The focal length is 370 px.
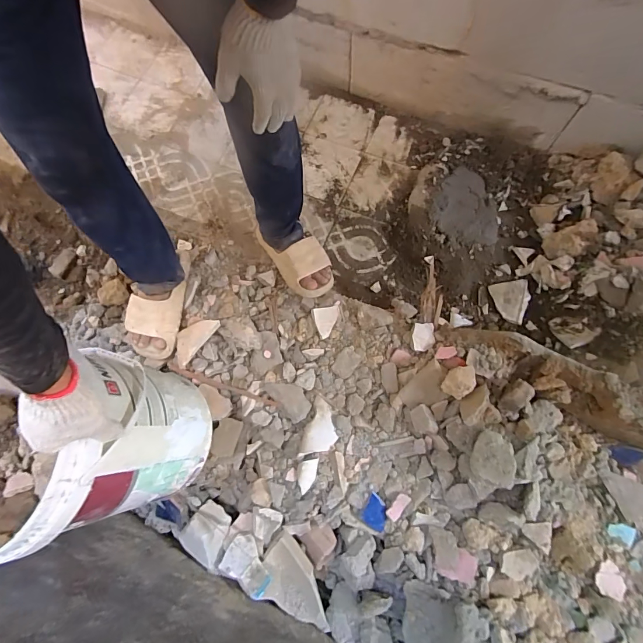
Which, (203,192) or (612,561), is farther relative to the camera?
(203,192)

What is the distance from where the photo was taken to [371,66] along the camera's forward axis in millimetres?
1004

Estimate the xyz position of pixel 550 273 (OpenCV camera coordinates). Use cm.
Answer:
(54.4, -11.3, 88.4)

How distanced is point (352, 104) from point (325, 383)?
0.843 m

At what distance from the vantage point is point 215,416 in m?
0.803

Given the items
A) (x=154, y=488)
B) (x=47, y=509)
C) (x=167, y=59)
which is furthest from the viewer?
(x=167, y=59)

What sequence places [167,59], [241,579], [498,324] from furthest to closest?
[167,59], [498,324], [241,579]

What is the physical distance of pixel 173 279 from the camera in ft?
2.809

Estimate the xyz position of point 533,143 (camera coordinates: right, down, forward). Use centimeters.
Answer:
(55.9, -47.1, 98.4)

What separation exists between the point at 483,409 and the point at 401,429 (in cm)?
17.2

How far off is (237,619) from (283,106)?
85.0cm

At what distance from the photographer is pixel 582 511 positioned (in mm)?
785

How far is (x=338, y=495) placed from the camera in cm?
78.2

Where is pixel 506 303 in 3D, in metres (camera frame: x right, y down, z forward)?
(0.437, -0.044, 0.882)

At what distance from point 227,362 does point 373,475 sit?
0.407 metres

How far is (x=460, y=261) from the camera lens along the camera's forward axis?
3.105 ft

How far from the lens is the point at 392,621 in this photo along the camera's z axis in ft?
2.489

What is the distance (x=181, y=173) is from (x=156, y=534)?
918 millimetres

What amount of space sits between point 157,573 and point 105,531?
0.142 meters

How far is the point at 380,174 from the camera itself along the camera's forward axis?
103.7cm

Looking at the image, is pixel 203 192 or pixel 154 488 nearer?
pixel 154 488

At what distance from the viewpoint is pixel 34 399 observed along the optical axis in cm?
41.2

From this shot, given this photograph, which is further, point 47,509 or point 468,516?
point 468,516
